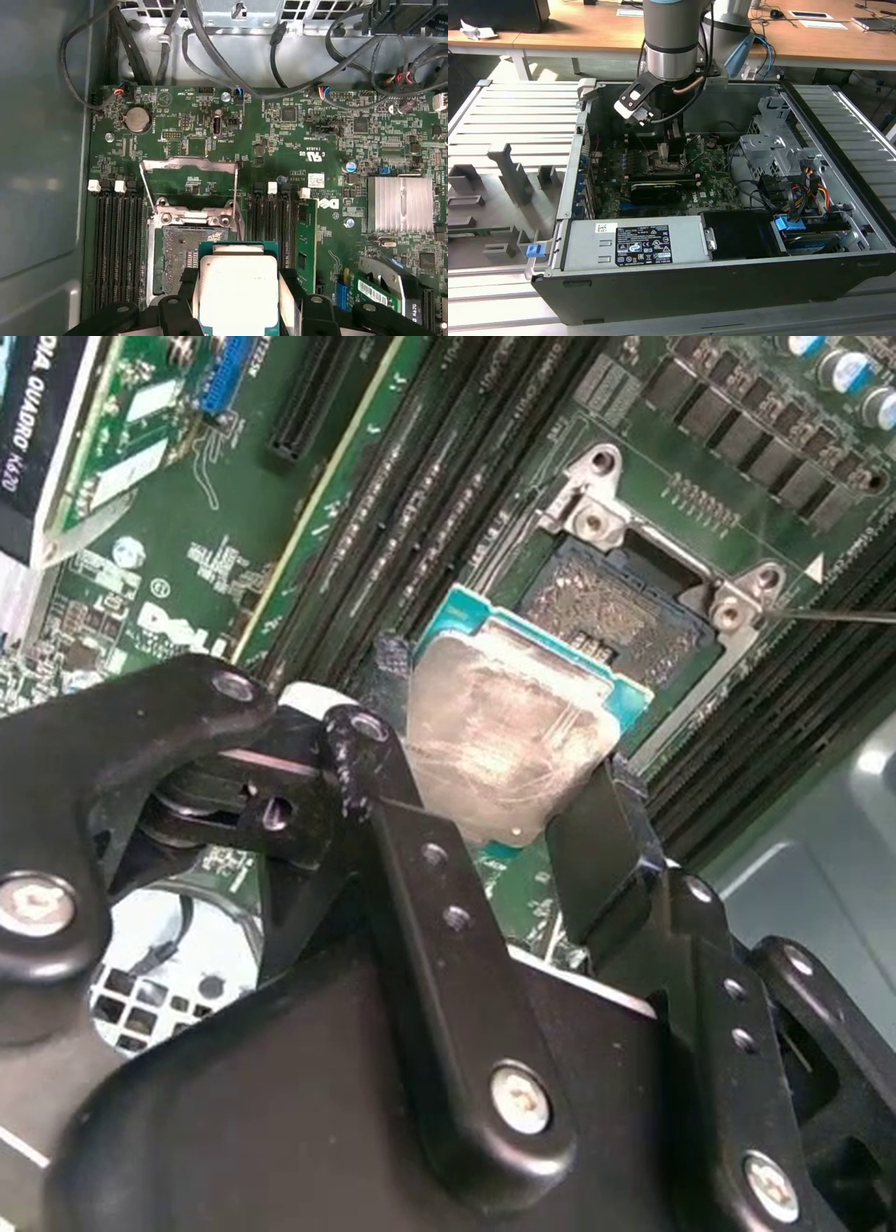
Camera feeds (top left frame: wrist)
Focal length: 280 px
the finned heat sink at <399, 202> width across (centimetres) = 4.7
est. distance the cpu cover at <190, 165> to the finned heat sink at <399, 202> (centimetres) = 16.4
the cpu cover at <190, 165> camera distance (centimetres) = 22.6
